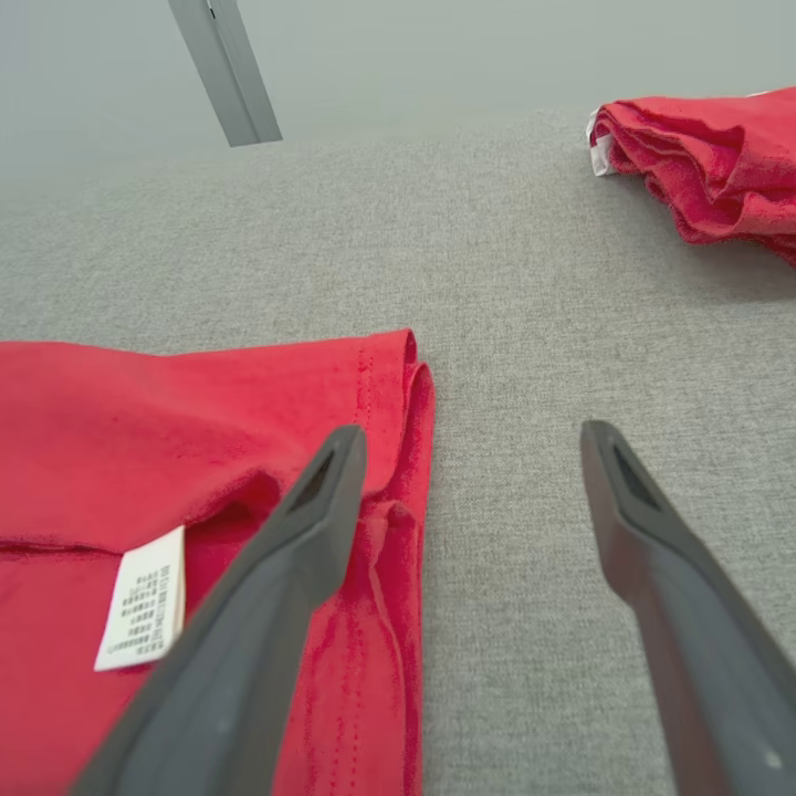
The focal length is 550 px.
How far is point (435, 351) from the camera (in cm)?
21.2
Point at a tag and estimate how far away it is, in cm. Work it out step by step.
Location: (143, 597)
Edges: (133, 666), (166, 534)
Size in pixels = sqrt((166 - 133)^2 + (666 - 534)^2) = 136 px
Actual size ≈ 3.5 cm
Depth = focal length * actual size / size in pixels = 550 * 3.5 / 136 = 14.2 cm
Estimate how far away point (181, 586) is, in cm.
14.4
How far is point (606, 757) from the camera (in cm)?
12.8
